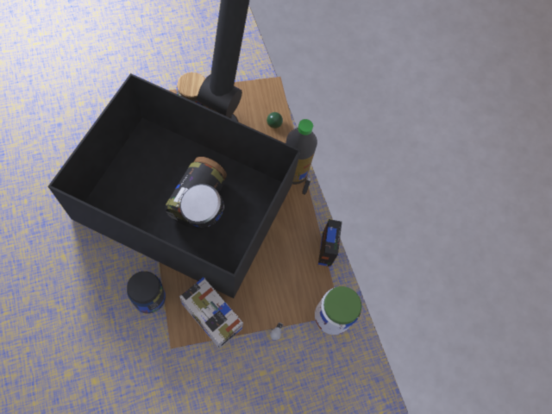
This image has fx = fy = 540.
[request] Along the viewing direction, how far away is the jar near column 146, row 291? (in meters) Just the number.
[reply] 1.039
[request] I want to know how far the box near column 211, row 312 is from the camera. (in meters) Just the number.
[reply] 1.058
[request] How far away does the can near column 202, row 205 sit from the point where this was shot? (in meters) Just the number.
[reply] 1.079
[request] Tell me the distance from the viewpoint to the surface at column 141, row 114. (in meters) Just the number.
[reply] 1.277
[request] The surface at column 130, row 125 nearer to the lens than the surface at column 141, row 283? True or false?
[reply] false
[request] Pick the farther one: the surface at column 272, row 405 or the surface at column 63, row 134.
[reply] surface at column 63, row 134
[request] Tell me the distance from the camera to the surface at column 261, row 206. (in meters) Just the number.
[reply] 1.229
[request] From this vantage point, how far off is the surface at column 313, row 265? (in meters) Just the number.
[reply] 1.188
